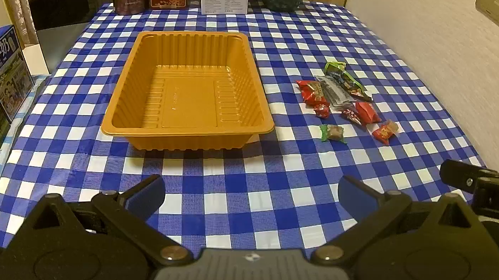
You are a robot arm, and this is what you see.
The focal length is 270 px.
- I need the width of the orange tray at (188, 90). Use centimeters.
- 21.8 centimeters.
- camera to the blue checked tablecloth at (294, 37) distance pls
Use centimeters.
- 65.5 centimeters.
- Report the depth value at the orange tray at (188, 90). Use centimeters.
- 46.0 centimeters.
